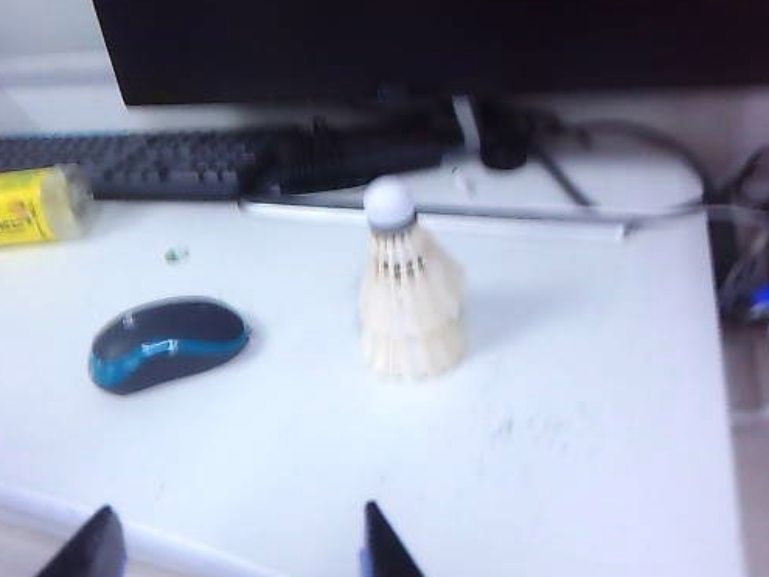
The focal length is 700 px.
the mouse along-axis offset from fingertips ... 26 centimetres
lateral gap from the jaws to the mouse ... left 8 centimetres
